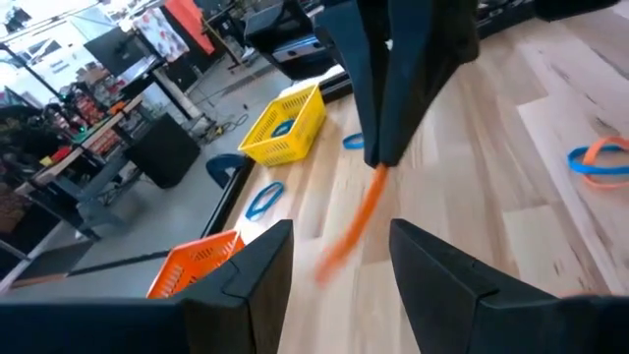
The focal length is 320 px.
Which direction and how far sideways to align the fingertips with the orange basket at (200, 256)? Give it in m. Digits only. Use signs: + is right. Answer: -0.153
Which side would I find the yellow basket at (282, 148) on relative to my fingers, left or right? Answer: left
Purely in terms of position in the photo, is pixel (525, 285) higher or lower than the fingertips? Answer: lower
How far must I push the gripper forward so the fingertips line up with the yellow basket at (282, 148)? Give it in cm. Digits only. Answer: 38.7
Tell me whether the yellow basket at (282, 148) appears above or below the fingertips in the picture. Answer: above
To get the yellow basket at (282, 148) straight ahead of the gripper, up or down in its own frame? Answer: down
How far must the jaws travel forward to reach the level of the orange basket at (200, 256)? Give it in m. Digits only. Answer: 0.234
